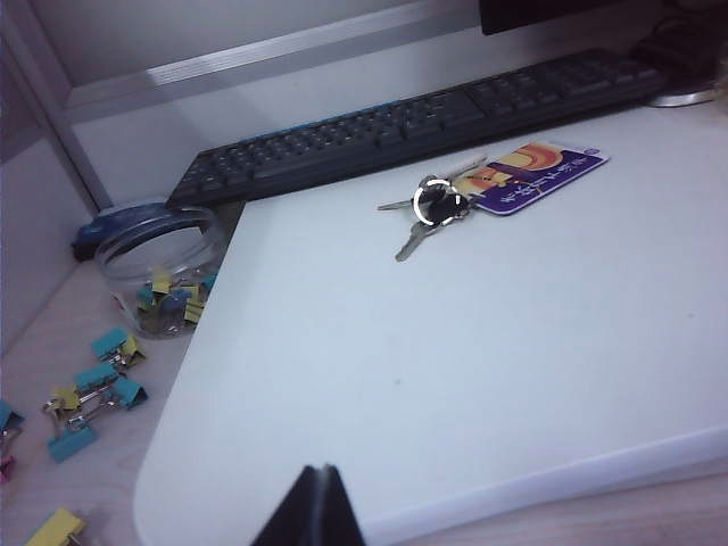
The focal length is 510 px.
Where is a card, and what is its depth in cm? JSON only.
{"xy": [535, 178], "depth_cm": 36.9}
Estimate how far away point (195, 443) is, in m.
0.236
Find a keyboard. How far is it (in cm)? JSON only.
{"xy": [398, 132], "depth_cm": 45.5}
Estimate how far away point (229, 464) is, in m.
0.222
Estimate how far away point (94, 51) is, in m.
0.545
